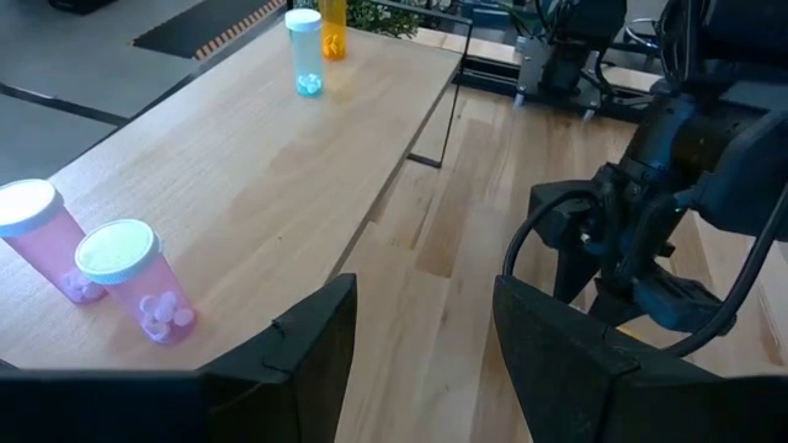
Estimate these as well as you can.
Question: As the camera sees it, on which side, left or right, is the orange bottle at [335, 49] free to be touched without a sideways swipe also catching the pink bottle at [42, 233]?
A) right
B) left
Answer: A) right

Question: From the camera's perspective, is 'to the right of the pink bottle at [42, 233]' a wrong description of where the orange bottle at [335, 49] is?
A) no
B) yes
Answer: A) no

Question: A scan reads the image's pixels row by row starting from the top. Which does it reach first, the pink bottle at [42, 233] or the orange bottle at [335, 49]?
A) the orange bottle
B) the pink bottle
Answer: A) the orange bottle

Question: If the camera pans right, does the white cap at [31, 198] leave the frame later or earlier than whatever is at the centre right now?
A) later
B) earlier
Answer: B) earlier

Question: If a level laser beam moves upward across the image from its bottom, which of the orange bottle at [335, 49] or the white cap at [31, 198] does it cross first?
A) the white cap
B) the orange bottle
Answer: A) the white cap

Question: If I tell someone to run a cable straight from the camera to one object, which needs more cable, the white cap at [31, 198] or the orange bottle at [335, 49]?
A) the white cap
B) the orange bottle
Answer: B) the orange bottle

